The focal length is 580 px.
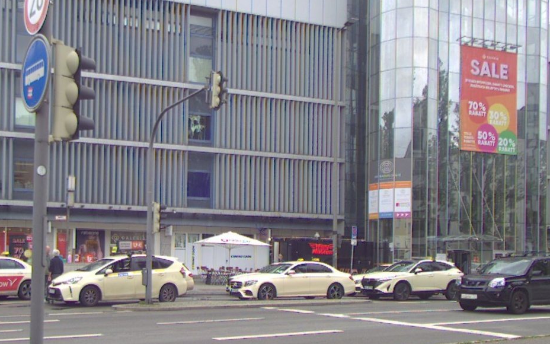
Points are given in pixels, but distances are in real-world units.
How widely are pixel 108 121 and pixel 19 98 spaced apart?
33.1m

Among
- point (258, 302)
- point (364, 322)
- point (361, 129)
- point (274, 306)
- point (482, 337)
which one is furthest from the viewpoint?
point (361, 129)

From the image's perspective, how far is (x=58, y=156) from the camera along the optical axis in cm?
3501

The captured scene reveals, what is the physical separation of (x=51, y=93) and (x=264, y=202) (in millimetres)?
36043

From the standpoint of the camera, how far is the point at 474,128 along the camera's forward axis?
4296 cm

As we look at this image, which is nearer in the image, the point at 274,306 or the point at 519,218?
the point at 274,306

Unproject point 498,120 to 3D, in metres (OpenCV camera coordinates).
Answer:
(14.88, -3.14, 43.99)

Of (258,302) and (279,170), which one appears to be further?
(279,170)

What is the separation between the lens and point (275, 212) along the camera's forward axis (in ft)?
136

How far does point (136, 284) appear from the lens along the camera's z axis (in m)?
17.9

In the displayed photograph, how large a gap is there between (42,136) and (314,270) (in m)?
17.7

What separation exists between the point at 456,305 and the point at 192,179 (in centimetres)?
2372

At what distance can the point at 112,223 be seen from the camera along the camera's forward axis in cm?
3742

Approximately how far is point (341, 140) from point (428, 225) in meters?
8.63

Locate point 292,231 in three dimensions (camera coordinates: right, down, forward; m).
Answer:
(1.26, 4.40, 45.44)

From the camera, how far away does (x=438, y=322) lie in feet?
44.2

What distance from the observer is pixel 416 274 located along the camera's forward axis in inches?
962

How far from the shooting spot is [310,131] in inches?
1717

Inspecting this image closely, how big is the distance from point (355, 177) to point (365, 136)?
450cm

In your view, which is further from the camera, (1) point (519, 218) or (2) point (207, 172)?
(1) point (519, 218)

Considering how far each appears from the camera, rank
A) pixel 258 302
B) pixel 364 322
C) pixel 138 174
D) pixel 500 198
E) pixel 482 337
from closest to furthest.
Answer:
pixel 482 337
pixel 364 322
pixel 258 302
pixel 138 174
pixel 500 198

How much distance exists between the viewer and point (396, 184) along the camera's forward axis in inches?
1577

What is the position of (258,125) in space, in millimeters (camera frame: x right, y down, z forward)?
(-1232, -3080, 41930)
